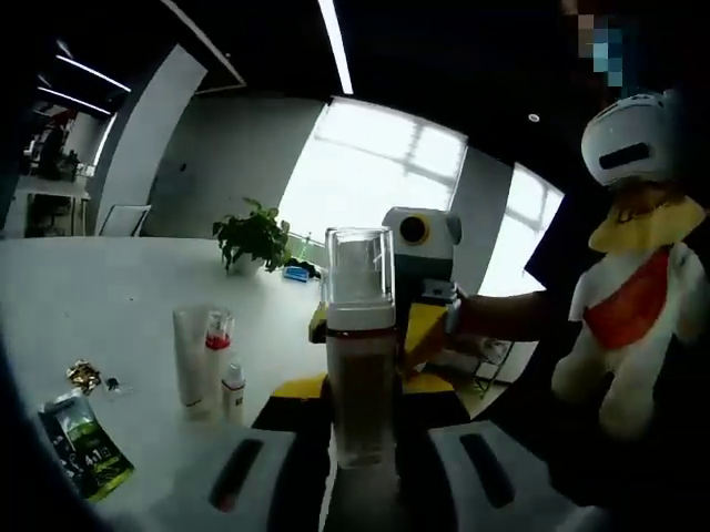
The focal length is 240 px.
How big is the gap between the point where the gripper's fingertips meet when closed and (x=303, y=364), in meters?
0.458

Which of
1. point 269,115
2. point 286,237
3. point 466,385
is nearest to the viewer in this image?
point 286,237

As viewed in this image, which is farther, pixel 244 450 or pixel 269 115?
pixel 269 115

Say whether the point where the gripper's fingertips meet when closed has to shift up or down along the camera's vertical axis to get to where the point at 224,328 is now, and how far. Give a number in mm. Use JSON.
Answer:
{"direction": "down", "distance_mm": 37}

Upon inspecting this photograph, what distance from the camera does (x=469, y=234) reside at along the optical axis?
2.323 metres

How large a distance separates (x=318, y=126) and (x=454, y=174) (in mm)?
1679

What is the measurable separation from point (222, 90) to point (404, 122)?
2.708 meters

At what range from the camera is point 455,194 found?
2316 mm

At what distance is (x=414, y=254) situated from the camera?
0.689 feet

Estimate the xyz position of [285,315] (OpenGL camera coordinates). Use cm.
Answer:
(-25.5, -17.2, -76.3)

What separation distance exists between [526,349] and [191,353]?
10.453 ft

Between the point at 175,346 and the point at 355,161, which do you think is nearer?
the point at 175,346

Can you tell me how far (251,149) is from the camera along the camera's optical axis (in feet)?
7.831

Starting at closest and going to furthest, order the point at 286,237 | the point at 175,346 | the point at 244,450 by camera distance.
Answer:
the point at 244,450, the point at 175,346, the point at 286,237

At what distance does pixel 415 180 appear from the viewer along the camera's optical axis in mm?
2399

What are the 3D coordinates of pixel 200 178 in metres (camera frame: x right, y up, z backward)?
(-2.085, 1.124, -2.387)

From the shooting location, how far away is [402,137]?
237.0cm

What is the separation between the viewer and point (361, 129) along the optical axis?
239.5 cm

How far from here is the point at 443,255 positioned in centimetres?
20.5

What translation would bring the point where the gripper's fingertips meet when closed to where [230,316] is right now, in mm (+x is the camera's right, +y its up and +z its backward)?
(-177, -21, -160)

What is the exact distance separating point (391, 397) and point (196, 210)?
3243 millimetres

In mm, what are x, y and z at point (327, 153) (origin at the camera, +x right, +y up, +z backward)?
(-368, 1271, -2441)

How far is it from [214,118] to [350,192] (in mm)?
2314

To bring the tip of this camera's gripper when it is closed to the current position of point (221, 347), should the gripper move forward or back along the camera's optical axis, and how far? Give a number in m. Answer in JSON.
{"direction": "forward", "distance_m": 0.144}

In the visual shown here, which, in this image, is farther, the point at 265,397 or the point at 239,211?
the point at 239,211

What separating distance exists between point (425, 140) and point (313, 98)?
148.9cm

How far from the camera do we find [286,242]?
1.044 meters
